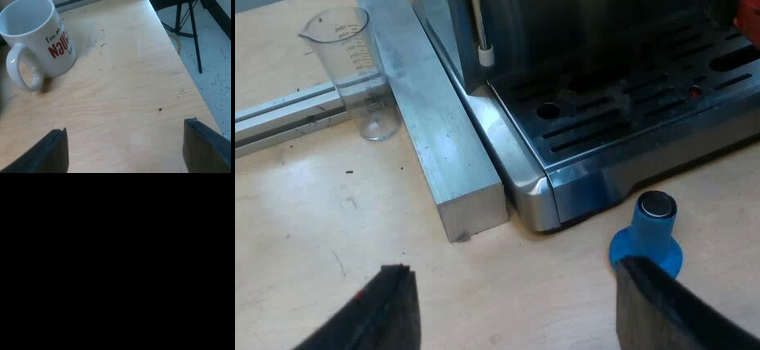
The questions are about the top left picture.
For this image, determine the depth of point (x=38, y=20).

34.0cm.

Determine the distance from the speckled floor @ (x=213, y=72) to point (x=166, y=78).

103.4cm.

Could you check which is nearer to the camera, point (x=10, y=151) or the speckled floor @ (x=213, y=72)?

Point (x=10, y=151).

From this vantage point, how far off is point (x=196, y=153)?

9.8cm.

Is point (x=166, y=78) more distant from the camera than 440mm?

No.

